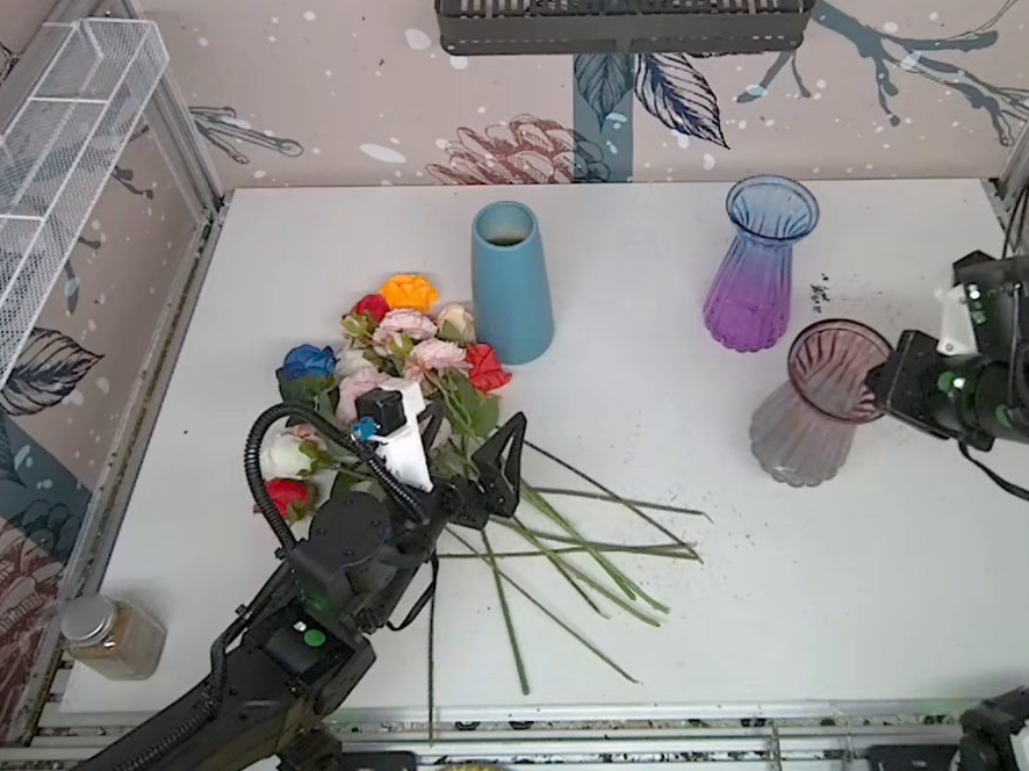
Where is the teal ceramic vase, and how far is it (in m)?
(516, 295), 0.933 m
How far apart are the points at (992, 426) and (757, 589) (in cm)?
38.2
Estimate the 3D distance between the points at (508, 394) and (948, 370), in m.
0.537
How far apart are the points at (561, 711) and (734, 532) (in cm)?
25.3
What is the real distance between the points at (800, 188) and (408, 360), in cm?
48.6
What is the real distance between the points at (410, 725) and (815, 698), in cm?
38.9
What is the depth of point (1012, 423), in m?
0.527
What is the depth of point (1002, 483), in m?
0.587
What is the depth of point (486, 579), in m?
0.871
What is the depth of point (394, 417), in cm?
67.3
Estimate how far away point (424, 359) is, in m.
0.955
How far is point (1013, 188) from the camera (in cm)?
127.3
